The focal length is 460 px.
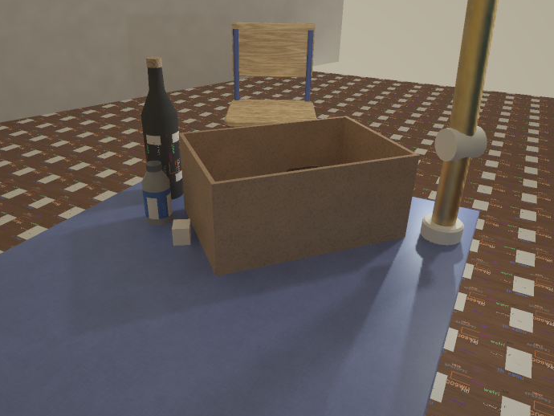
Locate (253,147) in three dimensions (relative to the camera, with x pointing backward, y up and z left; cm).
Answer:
(-96.8, 12.9, 5.1)

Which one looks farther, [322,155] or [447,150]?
[322,155]

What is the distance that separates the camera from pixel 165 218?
2.992ft

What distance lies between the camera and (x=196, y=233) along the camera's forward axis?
2.909ft

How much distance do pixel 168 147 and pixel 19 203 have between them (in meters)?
1.75

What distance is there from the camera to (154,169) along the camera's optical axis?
86.8 centimetres

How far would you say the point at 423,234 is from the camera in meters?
0.89

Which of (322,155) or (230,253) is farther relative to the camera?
(322,155)

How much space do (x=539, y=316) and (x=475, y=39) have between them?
1284 mm

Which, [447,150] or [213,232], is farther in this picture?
[447,150]

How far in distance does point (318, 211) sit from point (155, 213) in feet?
1.09

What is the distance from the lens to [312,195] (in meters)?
0.77

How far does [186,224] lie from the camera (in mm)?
848

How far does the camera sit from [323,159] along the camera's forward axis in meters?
1.05

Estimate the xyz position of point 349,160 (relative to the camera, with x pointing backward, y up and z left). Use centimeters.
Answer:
(-103.3, 10.8, -16.4)

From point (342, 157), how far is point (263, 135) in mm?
208

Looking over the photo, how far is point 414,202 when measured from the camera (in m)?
1.03
